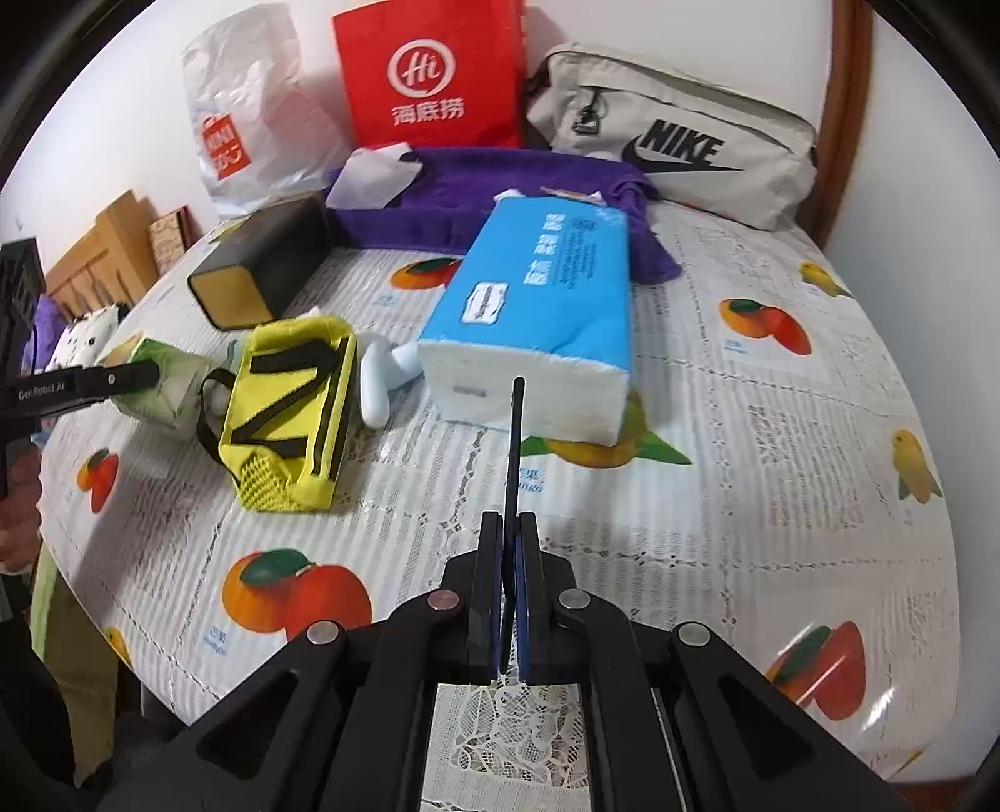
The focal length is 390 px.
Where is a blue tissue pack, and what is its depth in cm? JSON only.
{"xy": [537, 318], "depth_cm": 15.2}
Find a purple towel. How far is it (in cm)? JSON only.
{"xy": [474, 193], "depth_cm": 36.4}
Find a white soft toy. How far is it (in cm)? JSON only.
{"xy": [388, 381], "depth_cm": 19.6}
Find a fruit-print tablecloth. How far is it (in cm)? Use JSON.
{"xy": [780, 437], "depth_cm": 18.1}
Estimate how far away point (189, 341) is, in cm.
25.5
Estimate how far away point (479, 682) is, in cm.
6.5
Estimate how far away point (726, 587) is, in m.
0.138
